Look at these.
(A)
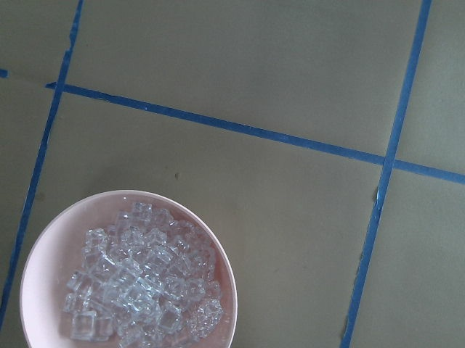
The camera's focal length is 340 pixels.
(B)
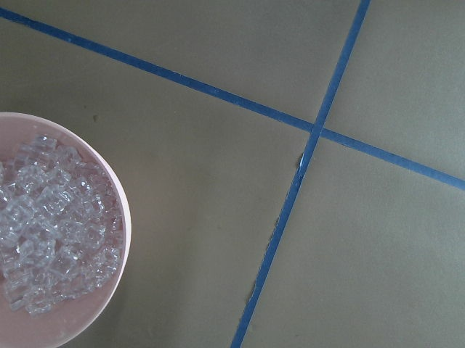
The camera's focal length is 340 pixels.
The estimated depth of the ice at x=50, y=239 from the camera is 12.8in.
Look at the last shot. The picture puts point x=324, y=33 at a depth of 14.6in.
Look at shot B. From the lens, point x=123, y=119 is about 14.5in away.
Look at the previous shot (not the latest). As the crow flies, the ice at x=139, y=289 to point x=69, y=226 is 3.8in.
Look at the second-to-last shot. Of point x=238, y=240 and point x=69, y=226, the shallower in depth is point x=69, y=226.
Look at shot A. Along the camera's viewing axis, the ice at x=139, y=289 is 13.9in out.
